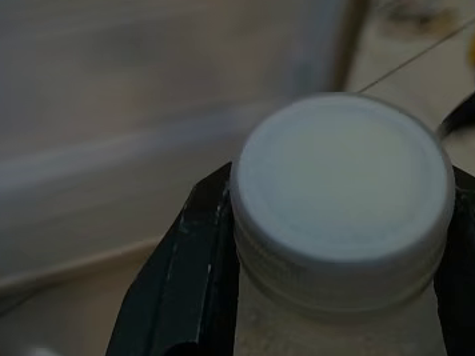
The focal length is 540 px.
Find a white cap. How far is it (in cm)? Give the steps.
Pixel: (343, 187)
Edges: (232, 191), (450, 215)
Size in pixels = √((450 − 232)² + (215 − 191)²) = 219 px
Real size ≈ 3.3 cm
Depth = focal length × real size / size in pixels = 540 × 3.3 / 219 = 8.1 cm
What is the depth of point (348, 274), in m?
0.08
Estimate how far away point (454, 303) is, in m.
0.08
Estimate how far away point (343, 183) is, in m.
0.08
